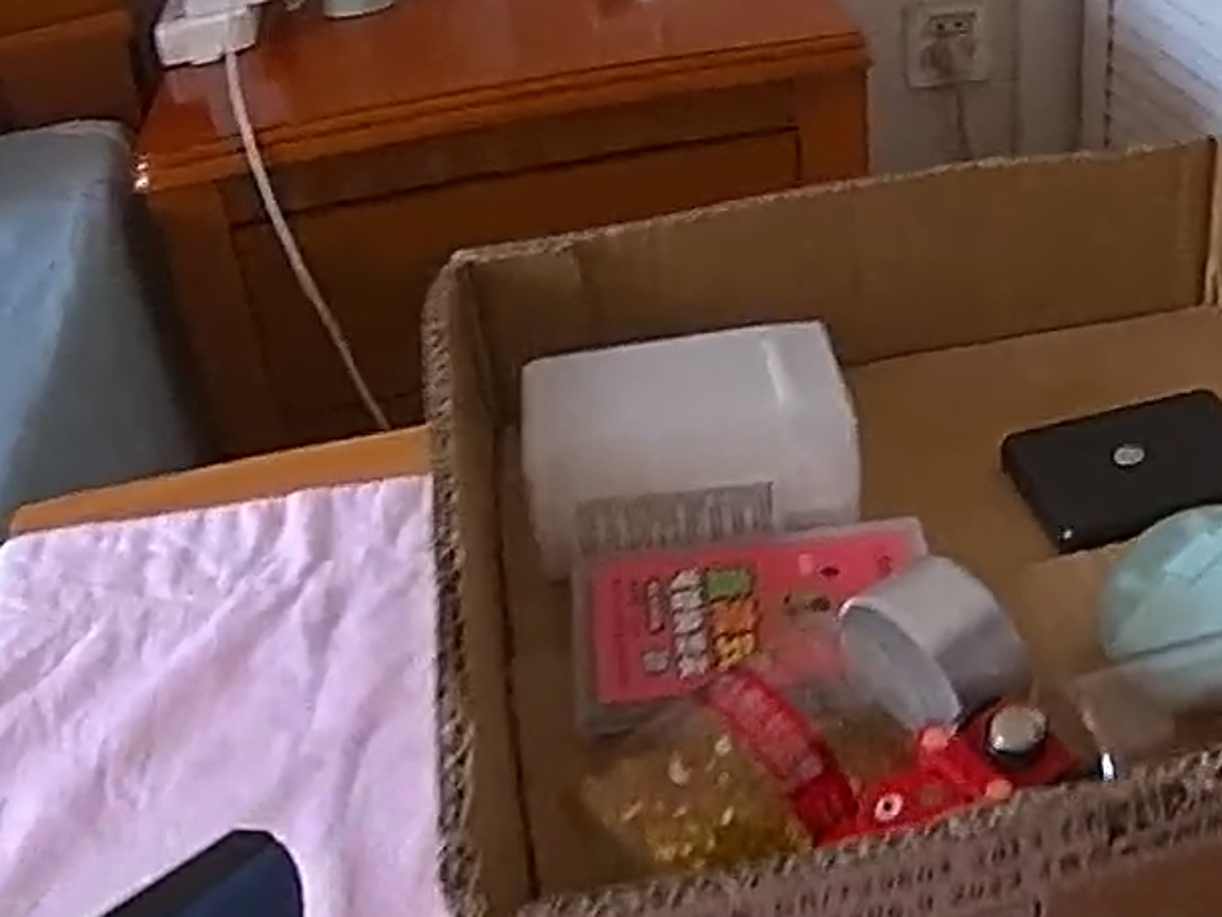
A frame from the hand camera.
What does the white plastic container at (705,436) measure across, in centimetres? 8.1
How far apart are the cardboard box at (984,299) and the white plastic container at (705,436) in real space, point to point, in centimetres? 13.5
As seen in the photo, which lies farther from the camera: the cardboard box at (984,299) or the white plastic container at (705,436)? cardboard box
